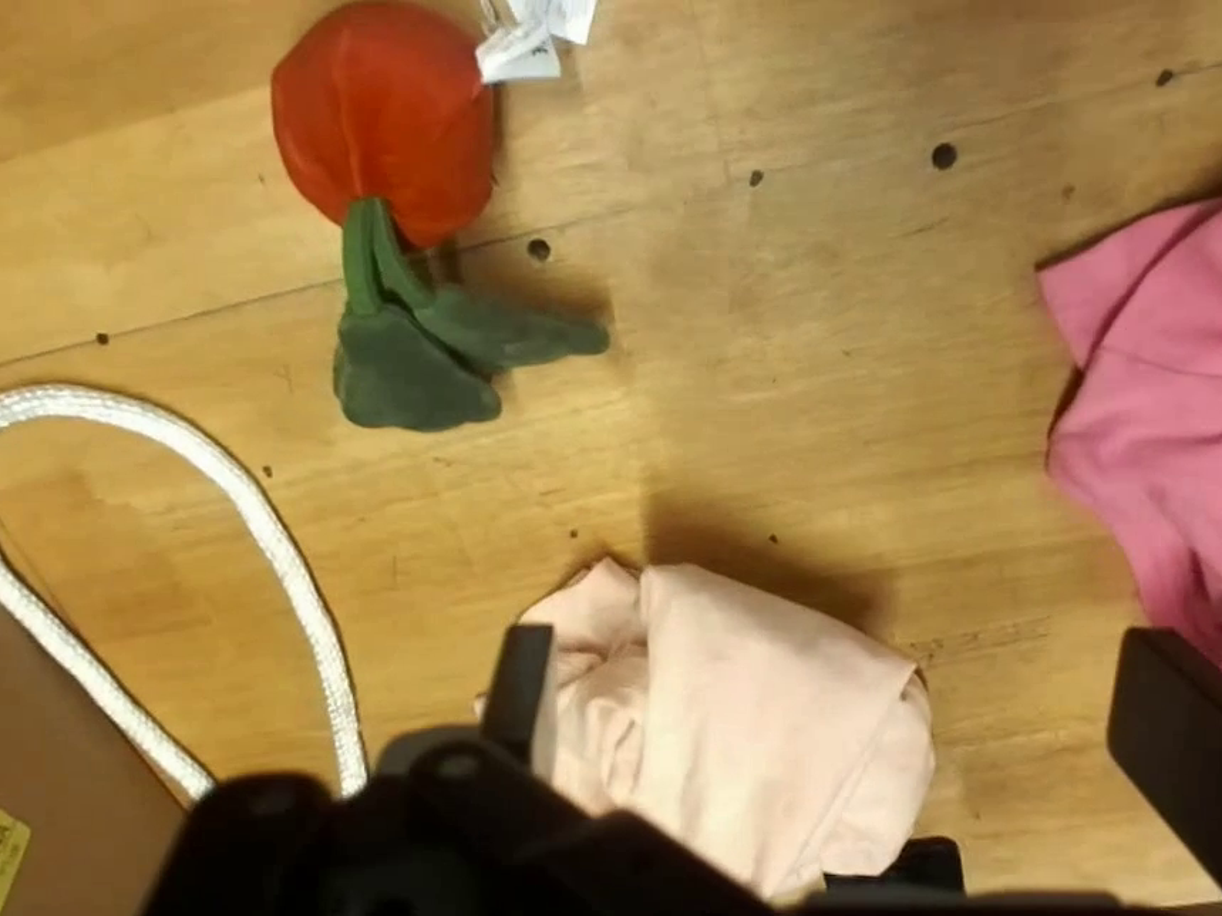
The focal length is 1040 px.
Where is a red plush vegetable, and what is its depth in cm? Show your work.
Location: (381, 97)
Opposite edges: (273, 123), (492, 123)
Size in the image = 492 - 273 = 219 px
Real size ≈ 7.1 cm
Distance = focal length * real size / size in the image = 1040 * 7.1 / 219 = 33.7 cm
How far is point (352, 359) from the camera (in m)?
0.38
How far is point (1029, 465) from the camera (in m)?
0.46
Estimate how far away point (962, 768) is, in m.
0.55
